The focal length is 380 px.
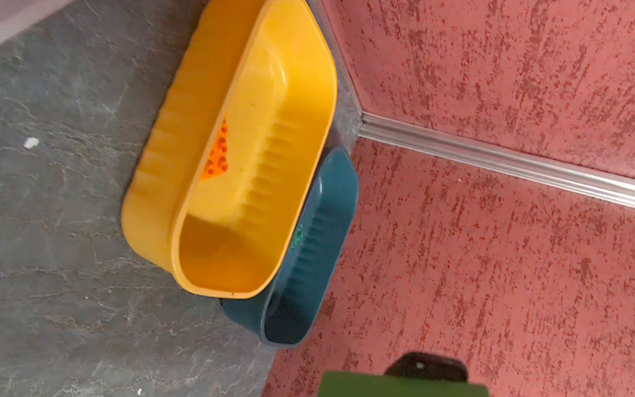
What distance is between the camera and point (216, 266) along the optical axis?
1.331 ft

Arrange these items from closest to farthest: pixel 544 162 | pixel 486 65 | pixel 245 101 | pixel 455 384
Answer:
pixel 455 384
pixel 245 101
pixel 486 65
pixel 544 162

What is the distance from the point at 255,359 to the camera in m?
0.572

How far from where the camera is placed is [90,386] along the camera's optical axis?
0.336 meters

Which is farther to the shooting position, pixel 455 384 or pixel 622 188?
pixel 622 188

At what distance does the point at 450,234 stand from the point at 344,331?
0.253m

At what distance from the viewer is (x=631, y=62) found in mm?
381

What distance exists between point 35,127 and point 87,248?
0.085m

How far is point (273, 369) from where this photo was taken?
706 millimetres

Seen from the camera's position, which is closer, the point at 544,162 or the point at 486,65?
the point at 486,65

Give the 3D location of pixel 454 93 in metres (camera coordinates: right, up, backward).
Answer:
(0.214, 0.151, -0.577)

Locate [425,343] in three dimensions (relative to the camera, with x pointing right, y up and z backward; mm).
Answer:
(187, -235, -628)

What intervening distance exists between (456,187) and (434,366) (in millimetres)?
655

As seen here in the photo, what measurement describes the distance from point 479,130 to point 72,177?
57.6 centimetres

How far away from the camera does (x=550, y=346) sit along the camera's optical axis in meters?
0.560

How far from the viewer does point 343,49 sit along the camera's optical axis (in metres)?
0.609

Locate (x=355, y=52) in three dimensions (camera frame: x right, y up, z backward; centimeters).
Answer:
(6.4, 20.6, -60.4)

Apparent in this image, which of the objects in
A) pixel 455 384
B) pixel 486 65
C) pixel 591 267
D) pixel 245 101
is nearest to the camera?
pixel 455 384

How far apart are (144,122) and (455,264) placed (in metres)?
0.523

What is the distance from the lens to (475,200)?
0.676 meters

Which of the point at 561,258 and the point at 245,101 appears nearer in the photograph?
the point at 245,101

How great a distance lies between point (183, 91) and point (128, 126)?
0.147 ft

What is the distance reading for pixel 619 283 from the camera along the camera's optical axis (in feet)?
1.811
